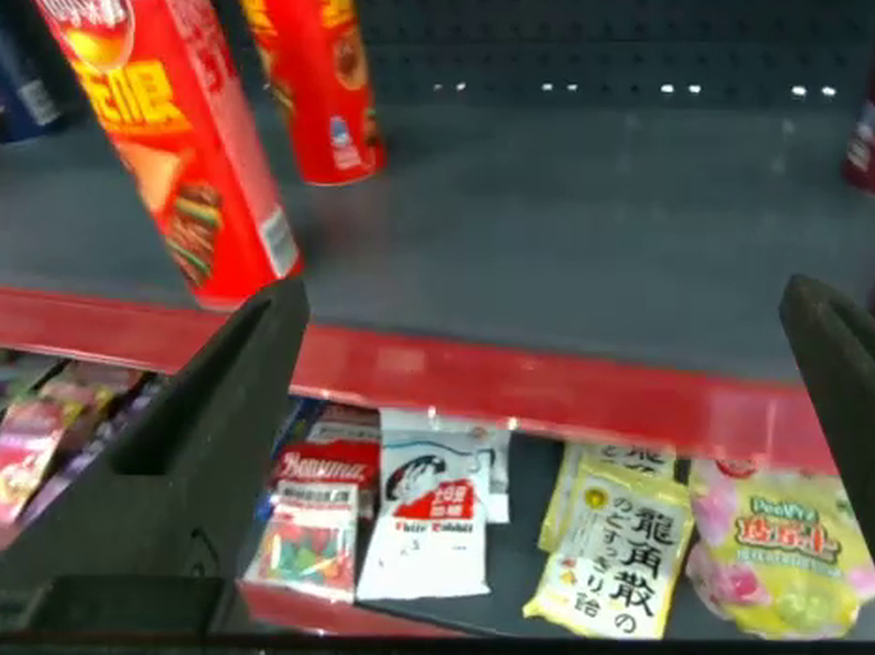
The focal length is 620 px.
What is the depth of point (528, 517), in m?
0.700
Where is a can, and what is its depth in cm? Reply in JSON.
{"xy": [134, 27], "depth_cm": 23.6}
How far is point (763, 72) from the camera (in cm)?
47.3
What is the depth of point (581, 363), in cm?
29.9
